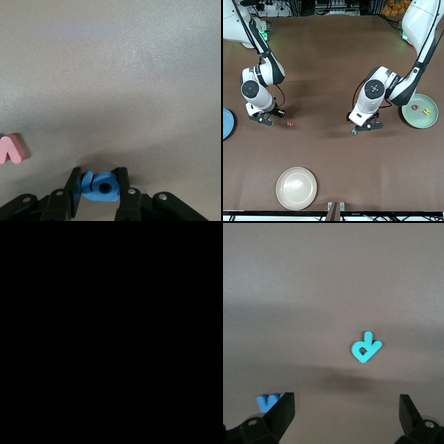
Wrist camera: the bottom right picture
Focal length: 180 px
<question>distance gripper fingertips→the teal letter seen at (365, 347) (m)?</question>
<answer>0.072</answer>
